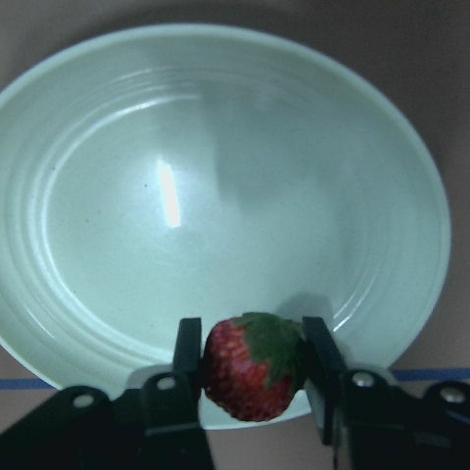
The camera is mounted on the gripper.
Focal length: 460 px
Measured left/right from the fingertips, the red strawberry sits 0.1cm left.
The camera sees the red strawberry at a depth of 13.7cm.
